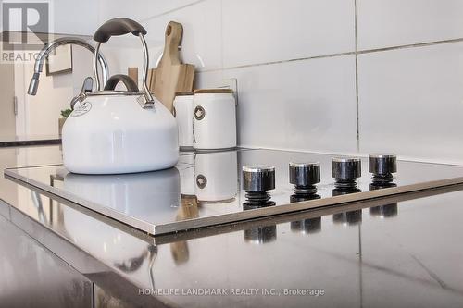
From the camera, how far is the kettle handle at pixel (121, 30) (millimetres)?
1418 mm from the camera.

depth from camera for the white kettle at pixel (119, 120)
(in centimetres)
Somewhere near 129.4 cm.

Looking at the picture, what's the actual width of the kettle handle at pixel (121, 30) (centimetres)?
About 9.9 cm.

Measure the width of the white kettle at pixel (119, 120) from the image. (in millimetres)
178 mm or so.

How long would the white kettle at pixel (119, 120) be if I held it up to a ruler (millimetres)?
It's about 251 mm long.

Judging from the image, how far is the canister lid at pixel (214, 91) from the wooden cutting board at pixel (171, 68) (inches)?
Close to 10.5 in.

